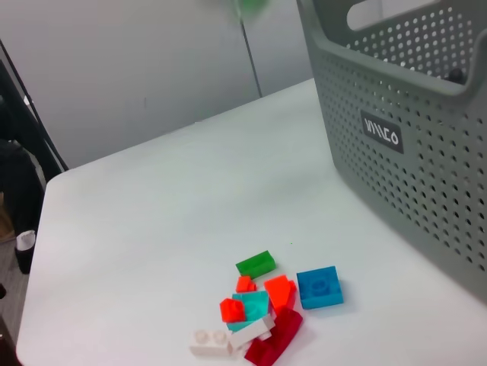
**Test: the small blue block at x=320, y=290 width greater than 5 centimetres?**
No.

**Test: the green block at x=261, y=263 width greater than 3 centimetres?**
No.

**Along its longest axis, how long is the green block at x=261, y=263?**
3.2 centimetres.

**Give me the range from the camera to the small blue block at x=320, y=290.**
34.7 centimetres.

